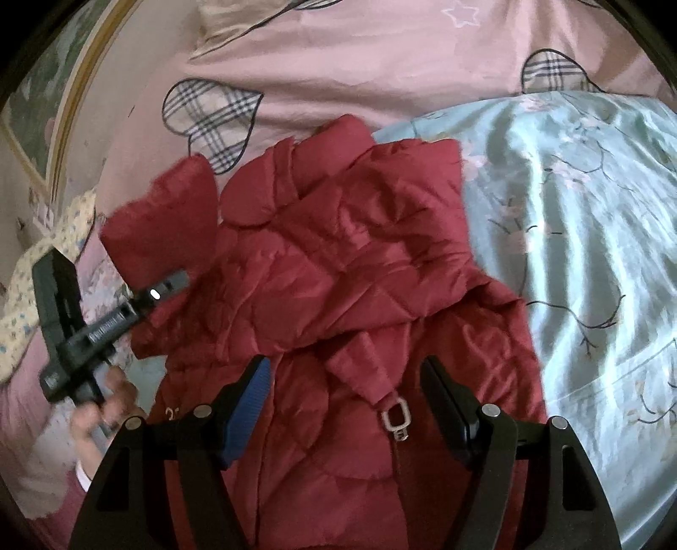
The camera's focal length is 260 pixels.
Question: Report the depth difference of pixel column 298, row 171 with respect to pixel column 548, row 287. In centimetres, please.
Answer: 16.4 cm

Question: How far does pixel column 455, row 317 lie from the point of view of this shot, in centimetres?
Answer: 16.8 cm

Question: Tell me whether pixel column 451, row 230 is closer to the camera than pixel column 159, row 149. (Y/N)
Answer: Y

Question: Is pixel column 300, row 277 less than 58 cm away from where the picture was taken? (Y/N)
Answer: Y

